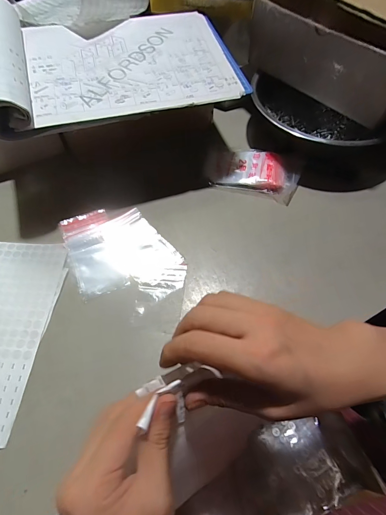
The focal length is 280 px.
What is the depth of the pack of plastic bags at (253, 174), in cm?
44.0
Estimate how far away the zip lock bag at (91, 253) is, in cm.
37.7
